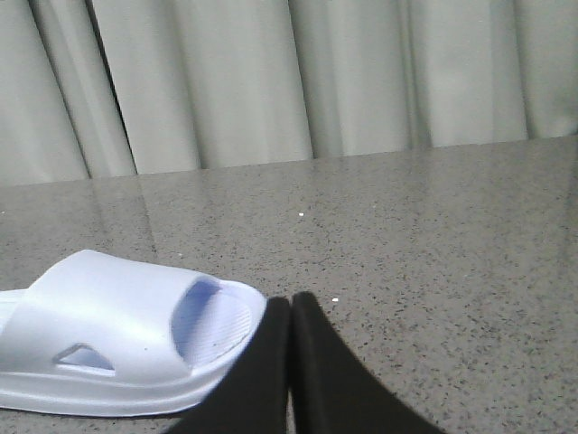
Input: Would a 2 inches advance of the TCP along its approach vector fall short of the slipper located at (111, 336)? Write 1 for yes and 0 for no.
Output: 1
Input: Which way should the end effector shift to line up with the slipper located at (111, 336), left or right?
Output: Left.
